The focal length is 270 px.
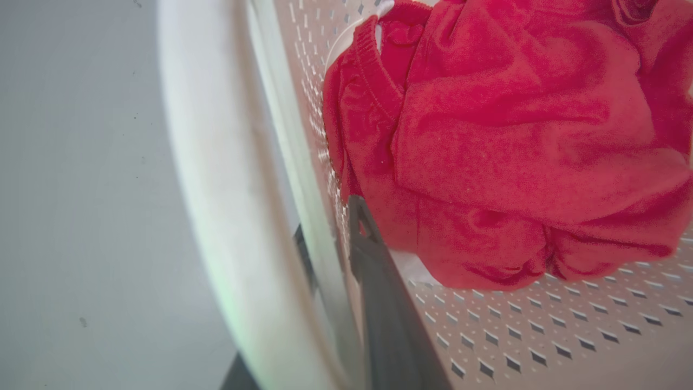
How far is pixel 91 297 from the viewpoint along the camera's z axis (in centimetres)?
29.4

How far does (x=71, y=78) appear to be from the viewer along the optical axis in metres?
0.296

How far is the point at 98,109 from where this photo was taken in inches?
11.46

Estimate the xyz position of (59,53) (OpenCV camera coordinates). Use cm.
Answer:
(-34.1, -15.8, 29.3)

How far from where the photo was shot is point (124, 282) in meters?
0.291

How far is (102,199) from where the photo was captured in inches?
10.02

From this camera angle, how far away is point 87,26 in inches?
11.41

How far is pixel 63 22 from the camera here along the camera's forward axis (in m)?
0.289

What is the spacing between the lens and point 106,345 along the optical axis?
11.82 inches

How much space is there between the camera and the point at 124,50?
11.53 inches

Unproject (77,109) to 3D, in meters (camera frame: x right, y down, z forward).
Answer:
(-0.312, -0.090, 0.293)

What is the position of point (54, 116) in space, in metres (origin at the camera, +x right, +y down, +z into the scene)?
(-0.347, -0.084, 0.297)
